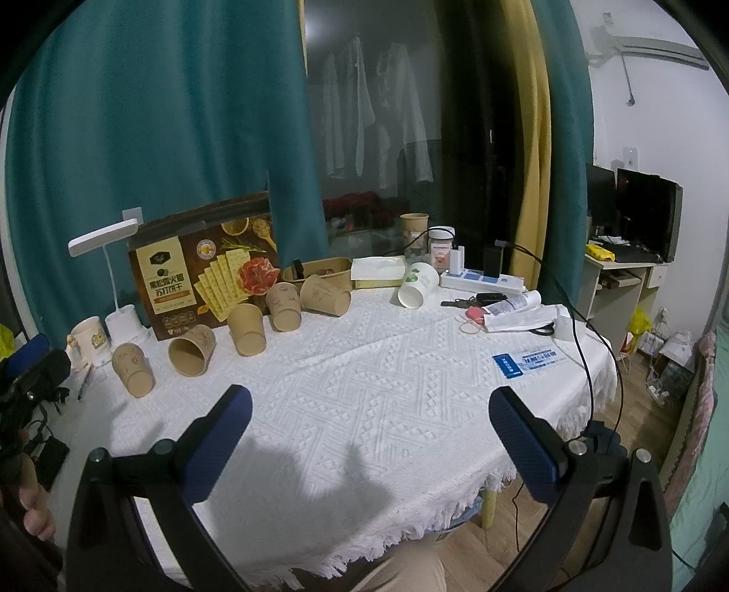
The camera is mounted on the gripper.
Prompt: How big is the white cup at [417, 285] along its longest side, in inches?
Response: 4.2

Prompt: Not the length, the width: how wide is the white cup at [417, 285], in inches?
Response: 2.6

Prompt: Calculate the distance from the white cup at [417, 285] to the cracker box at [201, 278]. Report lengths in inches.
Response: 18.1

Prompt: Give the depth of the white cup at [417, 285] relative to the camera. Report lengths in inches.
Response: 22.3

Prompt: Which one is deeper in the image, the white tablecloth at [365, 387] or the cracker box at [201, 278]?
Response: cracker box

